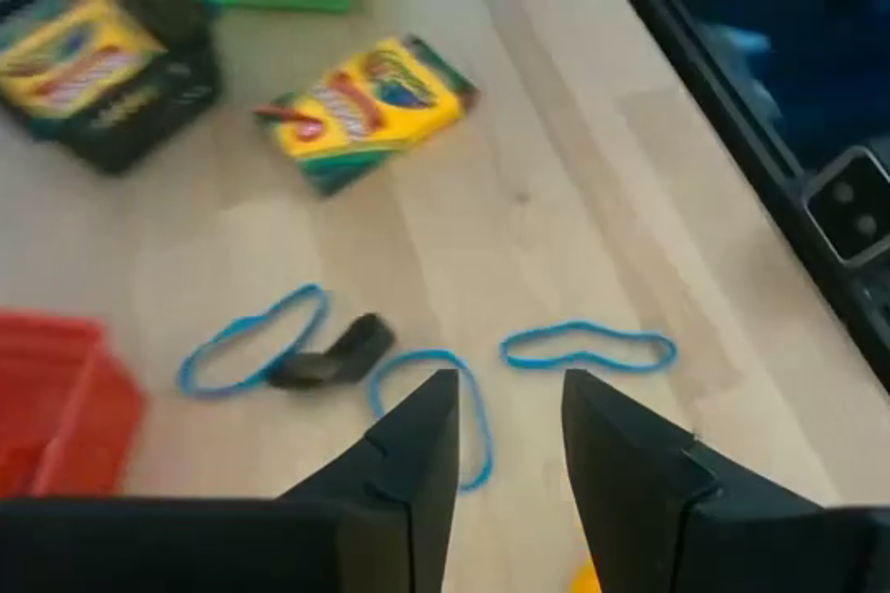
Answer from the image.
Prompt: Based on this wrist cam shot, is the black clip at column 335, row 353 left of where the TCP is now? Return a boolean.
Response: True

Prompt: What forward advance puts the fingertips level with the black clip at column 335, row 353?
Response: 4.6 in.

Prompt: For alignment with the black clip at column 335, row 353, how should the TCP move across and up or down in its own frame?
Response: Left by 2.6 in, down by 1.8 in.

